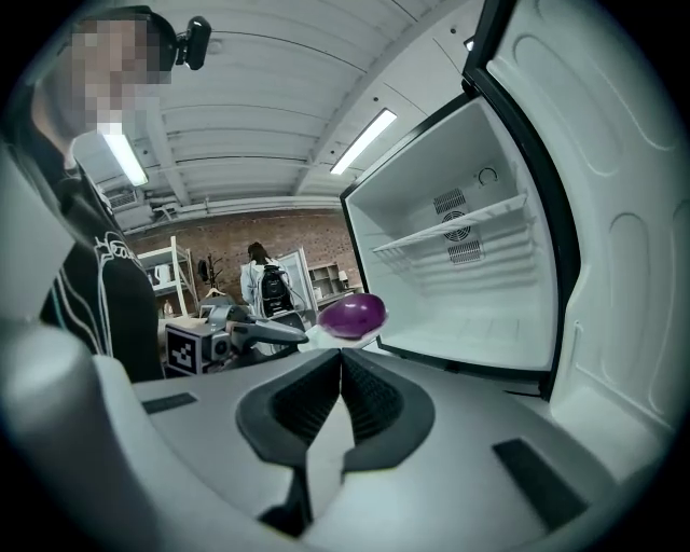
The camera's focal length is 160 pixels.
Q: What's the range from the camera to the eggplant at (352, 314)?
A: Around 16.9 centimeters.
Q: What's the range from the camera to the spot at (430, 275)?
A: Around 49.1 centimeters.
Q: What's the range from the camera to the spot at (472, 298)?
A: Around 39.1 centimeters.
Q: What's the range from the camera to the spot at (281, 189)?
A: Around 287.1 centimeters.
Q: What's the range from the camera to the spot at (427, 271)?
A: Around 49.8 centimeters.
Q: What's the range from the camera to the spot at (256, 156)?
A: Around 188.1 centimeters.
